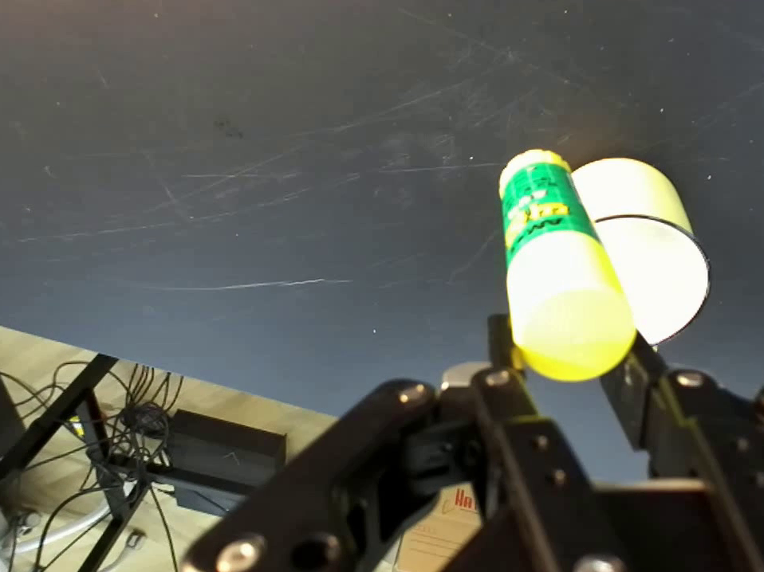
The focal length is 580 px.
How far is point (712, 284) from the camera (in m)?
0.42
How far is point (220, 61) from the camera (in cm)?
37.5
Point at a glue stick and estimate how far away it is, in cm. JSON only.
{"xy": [555, 239], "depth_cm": 15.9}
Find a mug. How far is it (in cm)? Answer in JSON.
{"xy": [659, 272], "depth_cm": 32.1}
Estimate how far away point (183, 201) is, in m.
0.45
